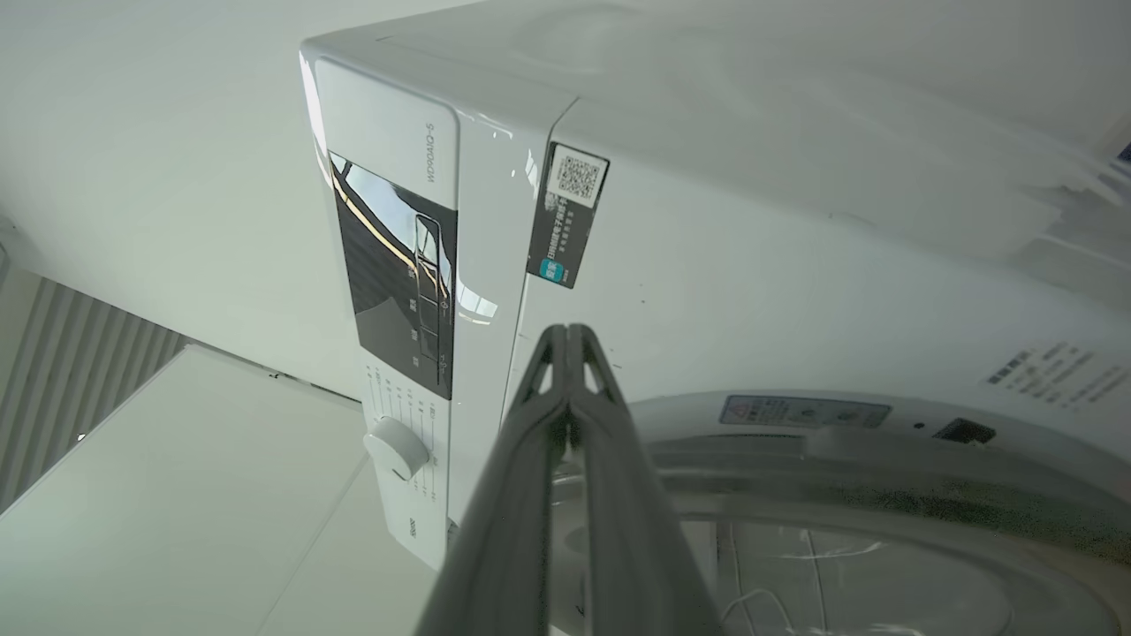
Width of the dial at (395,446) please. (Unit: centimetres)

5.3 cm

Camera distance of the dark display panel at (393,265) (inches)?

10.3 in

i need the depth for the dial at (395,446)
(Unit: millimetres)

361 mm

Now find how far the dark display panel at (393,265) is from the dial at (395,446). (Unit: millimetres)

175 mm

